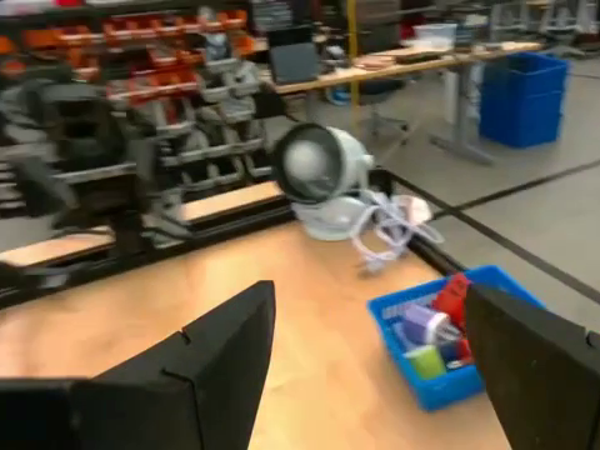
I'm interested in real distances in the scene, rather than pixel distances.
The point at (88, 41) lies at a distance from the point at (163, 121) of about 0.488 meters.
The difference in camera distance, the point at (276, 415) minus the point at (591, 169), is -2.144 meters.
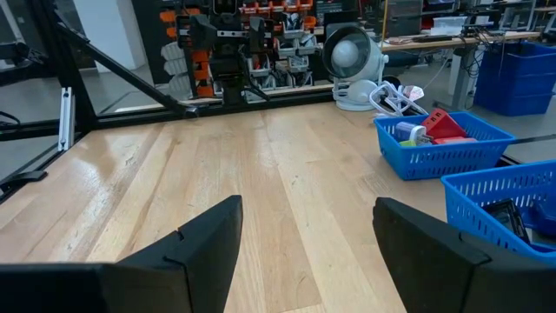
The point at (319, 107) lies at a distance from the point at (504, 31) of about 2.763 meters.
